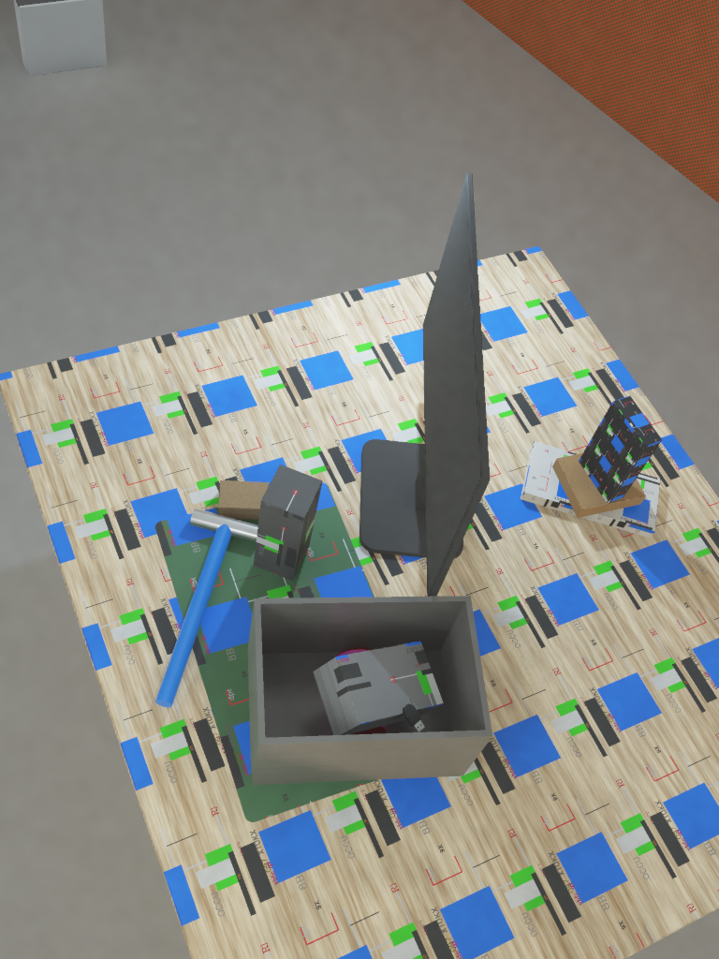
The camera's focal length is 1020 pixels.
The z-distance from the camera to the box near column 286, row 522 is 1.4 metres.
